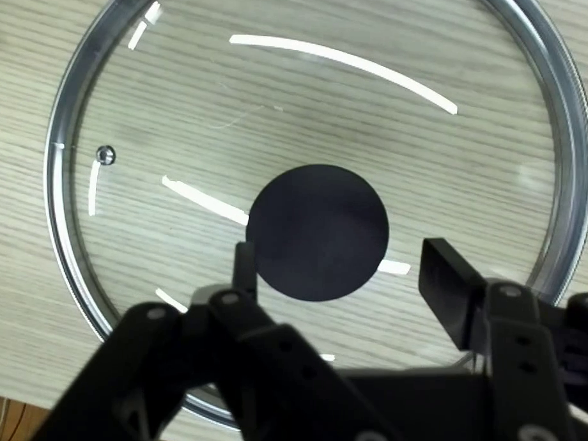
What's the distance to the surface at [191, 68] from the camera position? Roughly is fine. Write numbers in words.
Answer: Twenty-four centimetres
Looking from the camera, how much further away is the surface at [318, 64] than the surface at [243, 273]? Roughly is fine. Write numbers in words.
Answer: Eleven centimetres
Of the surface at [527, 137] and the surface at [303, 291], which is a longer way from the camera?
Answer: The surface at [527, 137]
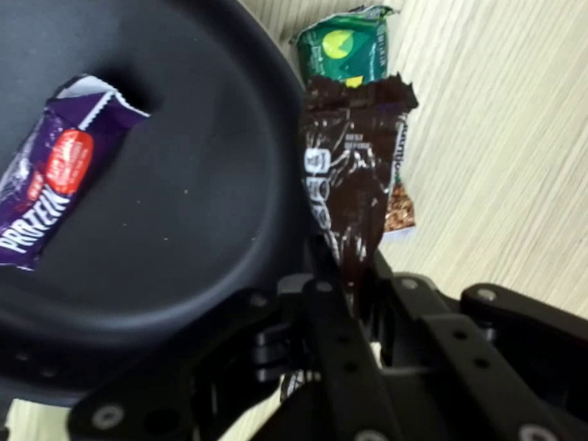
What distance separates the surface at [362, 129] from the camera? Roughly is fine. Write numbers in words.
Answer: Thirteen centimetres
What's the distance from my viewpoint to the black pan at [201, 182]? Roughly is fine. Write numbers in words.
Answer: Twenty-eight centimetres
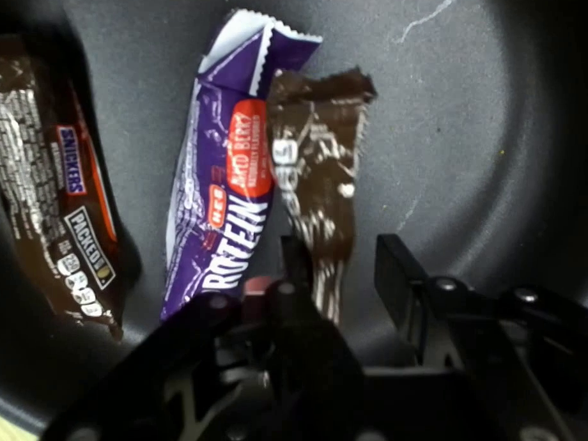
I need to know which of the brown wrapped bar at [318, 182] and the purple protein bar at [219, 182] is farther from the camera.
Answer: The purple protein bar
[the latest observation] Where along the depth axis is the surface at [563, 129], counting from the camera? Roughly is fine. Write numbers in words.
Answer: Twenty-one centimetres
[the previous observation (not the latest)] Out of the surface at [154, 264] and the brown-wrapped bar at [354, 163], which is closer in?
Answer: The brown-wrapped bar at [354, 163]
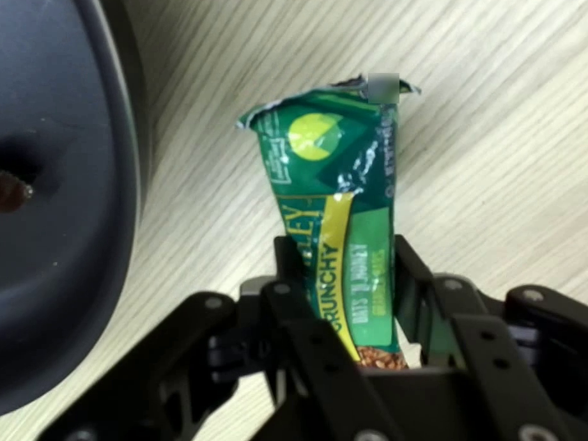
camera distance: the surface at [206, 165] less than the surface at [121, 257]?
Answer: No
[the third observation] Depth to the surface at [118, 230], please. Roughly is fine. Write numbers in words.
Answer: Twenty-one centimetres
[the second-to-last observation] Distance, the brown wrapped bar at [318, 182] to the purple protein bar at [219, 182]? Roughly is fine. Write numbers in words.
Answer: Five centimetres
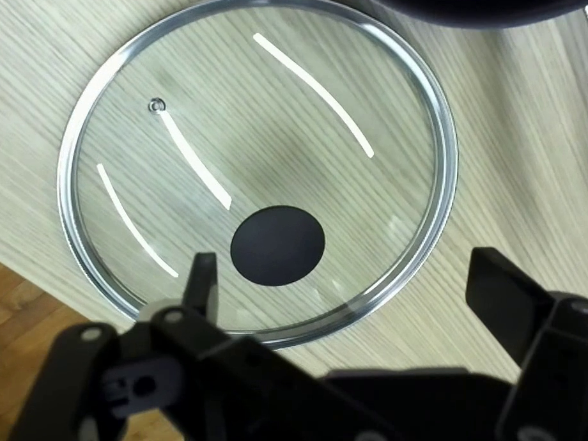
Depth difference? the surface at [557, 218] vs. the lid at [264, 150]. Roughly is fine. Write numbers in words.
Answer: Eight centimetres
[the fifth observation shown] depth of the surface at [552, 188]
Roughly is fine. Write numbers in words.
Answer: Thirty-nine centimetres
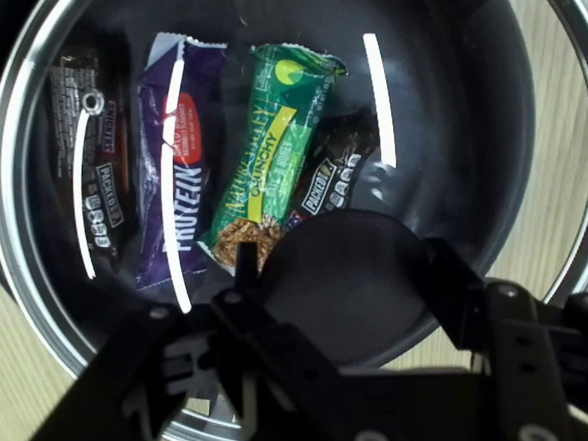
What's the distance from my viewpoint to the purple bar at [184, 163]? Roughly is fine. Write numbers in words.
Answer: Twenty-six centimetres
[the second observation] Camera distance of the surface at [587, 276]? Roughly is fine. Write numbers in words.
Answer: Thirty-four centimetres
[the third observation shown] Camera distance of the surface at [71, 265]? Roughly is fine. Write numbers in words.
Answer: Eighteen centimetres
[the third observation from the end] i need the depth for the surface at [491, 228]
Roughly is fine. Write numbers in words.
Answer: Twenty-one centimetres
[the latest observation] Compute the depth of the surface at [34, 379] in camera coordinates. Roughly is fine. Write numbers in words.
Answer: Thirty-six centimetres
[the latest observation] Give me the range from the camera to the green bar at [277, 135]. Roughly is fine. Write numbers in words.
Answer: Twenty-five centimetres
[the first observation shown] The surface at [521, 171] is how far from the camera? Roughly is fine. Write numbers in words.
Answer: Twenty-six centimetres
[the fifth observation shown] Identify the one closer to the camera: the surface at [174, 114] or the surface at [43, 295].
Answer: The surface at [174, 114]
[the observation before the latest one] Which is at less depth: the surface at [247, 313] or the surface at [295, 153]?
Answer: The surface at [295, 153]
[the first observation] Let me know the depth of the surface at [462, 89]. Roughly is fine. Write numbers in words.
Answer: Twenty-five centimetres
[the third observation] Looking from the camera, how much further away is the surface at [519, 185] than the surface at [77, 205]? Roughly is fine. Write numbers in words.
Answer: Four centimetres
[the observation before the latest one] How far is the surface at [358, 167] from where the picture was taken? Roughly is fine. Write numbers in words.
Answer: Thirty-five centimetres
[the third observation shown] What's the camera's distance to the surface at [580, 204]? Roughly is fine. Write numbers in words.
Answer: Twenty-one centimetres
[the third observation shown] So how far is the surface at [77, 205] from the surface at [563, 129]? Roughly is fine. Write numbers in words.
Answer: Twenty centimetres
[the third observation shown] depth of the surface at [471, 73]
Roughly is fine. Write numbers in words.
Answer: Twenty centimetres
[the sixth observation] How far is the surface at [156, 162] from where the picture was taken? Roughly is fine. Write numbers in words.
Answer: Twenty-six centimetres
